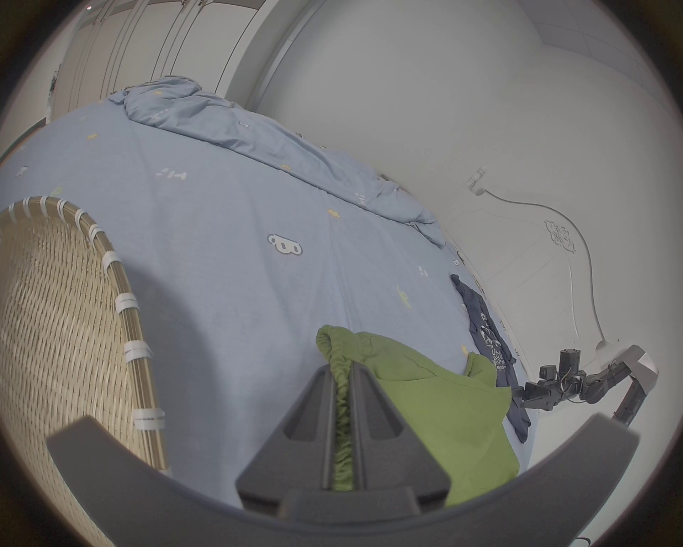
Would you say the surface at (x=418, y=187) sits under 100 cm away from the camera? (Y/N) N
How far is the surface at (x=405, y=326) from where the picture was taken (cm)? about 29.5 cm
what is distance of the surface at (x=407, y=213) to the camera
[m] about 0.711 m
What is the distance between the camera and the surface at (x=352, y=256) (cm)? about 33.7 cm
